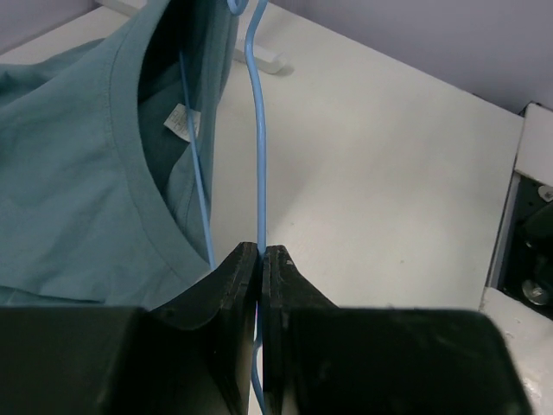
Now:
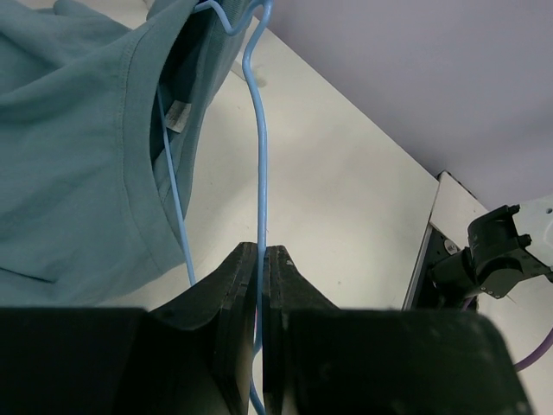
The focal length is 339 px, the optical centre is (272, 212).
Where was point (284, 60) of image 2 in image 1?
[312, 38]
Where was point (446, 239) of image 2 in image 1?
[540, 186]
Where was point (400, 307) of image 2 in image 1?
[484, 278]
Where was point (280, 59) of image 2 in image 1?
[307, 39]
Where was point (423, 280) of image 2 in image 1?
[512, 241]
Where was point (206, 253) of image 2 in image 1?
hidden
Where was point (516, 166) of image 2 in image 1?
out of view
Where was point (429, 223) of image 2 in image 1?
[515, 171]
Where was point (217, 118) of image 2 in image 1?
[248, 121]
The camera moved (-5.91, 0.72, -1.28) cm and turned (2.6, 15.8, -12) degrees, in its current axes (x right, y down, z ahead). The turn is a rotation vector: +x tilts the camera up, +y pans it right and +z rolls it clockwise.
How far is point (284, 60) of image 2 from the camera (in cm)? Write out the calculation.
In image 1: (312, 38)
Lens distortion: small
Without the rotation = (312, 38) rotated by (-2.6, -15.8, 12) degrees = (252, 60)
Shift in x = 252 - 284 = -32 px
Pixels from centre = 252 - 272 = -20 px
Depth = (focal length · move right - pixels from centre · move ahead) / shift = (339 · (-5.91) - (-20) · (-1.28)) / (-32) = (-2003.49 - 25.6) / (-32) = -2029.09 / (-32) = 63.4 cm
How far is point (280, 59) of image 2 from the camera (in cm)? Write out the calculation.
In image 1: (307, 39)
Lens distortion: small
Without the rotation = (307, 39) rotated by (-2.6, -15.8, 12) degrees = (247, 60)
Shift in x = 247 - 280 = -33 px
Pixels from centre = 247 - 272 = -25 px
Depth = (focal length · move right - pixels from centre · move ahead) / shift = (339 · (-5.91) - (-25) · (-1.28)) / (-33) = (-2003.49 - 32) / (-33) = -2035.49 / (-33) = 61.7 cm
